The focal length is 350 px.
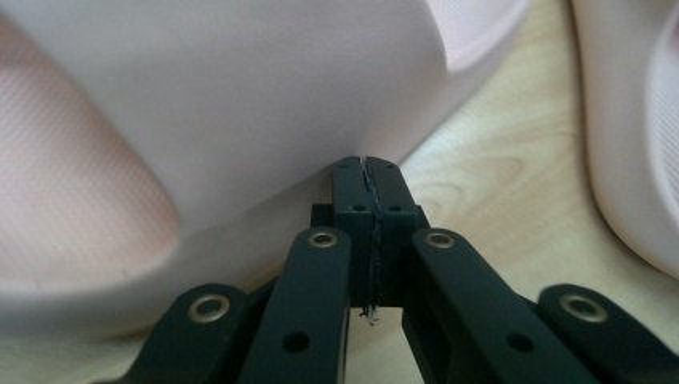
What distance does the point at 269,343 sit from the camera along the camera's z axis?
0.049 meters

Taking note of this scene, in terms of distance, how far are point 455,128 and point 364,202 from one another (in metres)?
0.095

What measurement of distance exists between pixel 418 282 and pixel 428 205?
0.246ft

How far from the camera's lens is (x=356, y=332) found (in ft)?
0.394

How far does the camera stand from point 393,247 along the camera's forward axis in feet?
0.263

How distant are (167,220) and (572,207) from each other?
166mm

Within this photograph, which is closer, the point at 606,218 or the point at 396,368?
the point at 396,368

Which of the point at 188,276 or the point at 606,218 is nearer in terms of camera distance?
the point at 188,276

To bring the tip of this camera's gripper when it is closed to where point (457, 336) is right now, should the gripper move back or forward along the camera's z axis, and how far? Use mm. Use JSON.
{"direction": "back", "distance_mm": 53}

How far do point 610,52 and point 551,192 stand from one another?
7.9 cm

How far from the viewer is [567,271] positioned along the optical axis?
0.146 m

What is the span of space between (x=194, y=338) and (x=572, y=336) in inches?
2.27

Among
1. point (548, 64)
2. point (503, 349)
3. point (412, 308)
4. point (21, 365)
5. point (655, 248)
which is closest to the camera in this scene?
point (503, 349)

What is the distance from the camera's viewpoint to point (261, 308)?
0.065 meters

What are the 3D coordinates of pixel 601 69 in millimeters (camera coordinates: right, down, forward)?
(130, -61, 171)

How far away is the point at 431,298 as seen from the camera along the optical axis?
0.064 meters

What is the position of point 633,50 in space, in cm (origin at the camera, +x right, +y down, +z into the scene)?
(13.6, -6.6, 16.0)

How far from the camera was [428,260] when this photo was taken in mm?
68

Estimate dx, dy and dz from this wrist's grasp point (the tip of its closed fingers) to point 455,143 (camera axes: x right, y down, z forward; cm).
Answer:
(4.7, -1.7, 4.8)

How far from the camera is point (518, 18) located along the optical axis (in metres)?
0.186

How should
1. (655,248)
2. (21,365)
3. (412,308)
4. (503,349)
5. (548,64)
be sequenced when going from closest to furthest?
(503,349)
(412,308)
(21,365)
(655,248)
(548,64)

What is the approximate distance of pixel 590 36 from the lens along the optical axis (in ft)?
0.598

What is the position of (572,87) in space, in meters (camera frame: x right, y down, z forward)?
(0.124, -0.056, 0.184)

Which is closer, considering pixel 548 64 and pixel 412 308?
pixel 412 308

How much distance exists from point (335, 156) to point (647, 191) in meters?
0.127

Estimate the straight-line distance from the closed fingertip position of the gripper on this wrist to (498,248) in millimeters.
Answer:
76

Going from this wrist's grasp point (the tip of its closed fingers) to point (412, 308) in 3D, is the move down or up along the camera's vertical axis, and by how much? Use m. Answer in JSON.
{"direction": "down", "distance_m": 0.031}
